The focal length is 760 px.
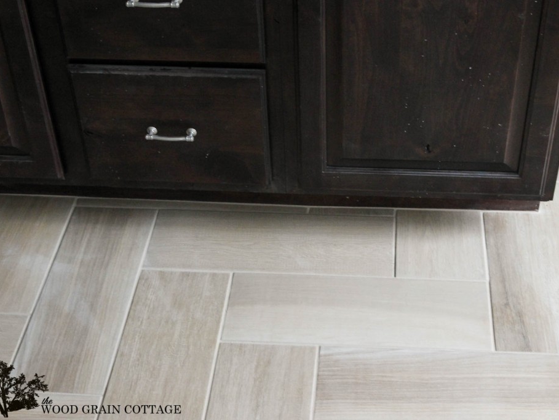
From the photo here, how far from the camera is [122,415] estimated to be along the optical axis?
47.6 inches

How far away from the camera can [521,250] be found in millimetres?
1477

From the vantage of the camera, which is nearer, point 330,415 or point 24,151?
point 330,415

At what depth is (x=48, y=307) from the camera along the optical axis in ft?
4.57

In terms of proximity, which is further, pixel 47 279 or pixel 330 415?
pixel 47 279

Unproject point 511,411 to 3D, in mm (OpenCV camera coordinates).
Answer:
(367, 317, 1193)

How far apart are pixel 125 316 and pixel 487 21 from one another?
0.81m

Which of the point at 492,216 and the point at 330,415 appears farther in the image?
the point at 492,216

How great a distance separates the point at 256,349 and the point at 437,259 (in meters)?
0.41

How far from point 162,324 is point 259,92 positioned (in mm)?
445

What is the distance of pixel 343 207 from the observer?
1590 mm

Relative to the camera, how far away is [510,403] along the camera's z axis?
3.95 feet

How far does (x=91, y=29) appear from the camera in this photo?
4.24 ft

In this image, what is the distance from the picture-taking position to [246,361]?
4.22 feet

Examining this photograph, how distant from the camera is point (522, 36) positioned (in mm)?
1236

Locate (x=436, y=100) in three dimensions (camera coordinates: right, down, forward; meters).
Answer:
(0.27, -0.19, 1.33)

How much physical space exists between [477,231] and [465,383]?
388 millimetres

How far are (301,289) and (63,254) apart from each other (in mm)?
481

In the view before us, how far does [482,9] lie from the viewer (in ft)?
3.99

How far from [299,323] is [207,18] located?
21.7 inches

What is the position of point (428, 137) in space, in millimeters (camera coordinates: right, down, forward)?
(269, -131, 1369)
